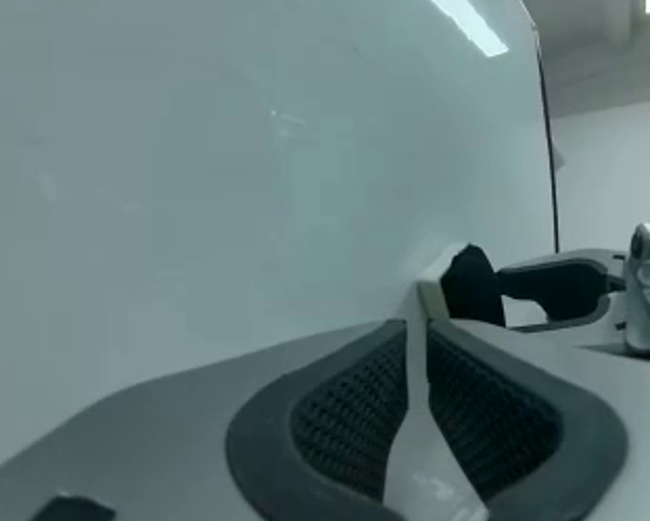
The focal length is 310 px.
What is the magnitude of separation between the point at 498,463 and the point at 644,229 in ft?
0.547

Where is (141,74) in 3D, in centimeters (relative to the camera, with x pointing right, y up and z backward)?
(-8.0, 7.0, -11.3)

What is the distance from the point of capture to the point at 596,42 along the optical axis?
2.039 metres

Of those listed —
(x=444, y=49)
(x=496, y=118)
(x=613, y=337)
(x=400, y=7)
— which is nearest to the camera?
(x=613, y=337)

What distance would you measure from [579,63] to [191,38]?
4.135 metres

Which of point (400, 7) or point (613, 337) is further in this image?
point (400, 7)

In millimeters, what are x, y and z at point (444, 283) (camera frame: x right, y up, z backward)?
(80, -18, -209)

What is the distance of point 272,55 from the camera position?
0.146 metres

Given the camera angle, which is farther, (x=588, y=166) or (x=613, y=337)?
(x=588, y=166)

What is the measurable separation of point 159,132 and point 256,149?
0.044m

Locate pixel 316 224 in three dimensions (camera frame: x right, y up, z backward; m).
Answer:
(-0.005, 0.019, -0.175)

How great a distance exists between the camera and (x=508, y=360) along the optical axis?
7.5 centimetres

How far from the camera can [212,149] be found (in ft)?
0.449

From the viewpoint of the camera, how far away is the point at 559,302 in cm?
21.2

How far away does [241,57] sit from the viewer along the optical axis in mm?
137

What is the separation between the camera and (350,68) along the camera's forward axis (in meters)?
0.178

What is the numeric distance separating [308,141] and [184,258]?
86 mm

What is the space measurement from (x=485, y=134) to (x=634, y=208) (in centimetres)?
320.8

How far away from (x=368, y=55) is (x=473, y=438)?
0.728ft

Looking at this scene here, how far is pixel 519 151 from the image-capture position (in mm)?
393

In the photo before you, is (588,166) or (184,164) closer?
(184,164)

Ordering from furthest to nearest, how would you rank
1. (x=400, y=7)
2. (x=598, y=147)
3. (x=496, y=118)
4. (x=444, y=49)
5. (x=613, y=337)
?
(x=598, y=147), (x=496, y=118), (x=444, y=49), (x=400, y=7), (x=613, y=337)

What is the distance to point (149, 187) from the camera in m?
0.124
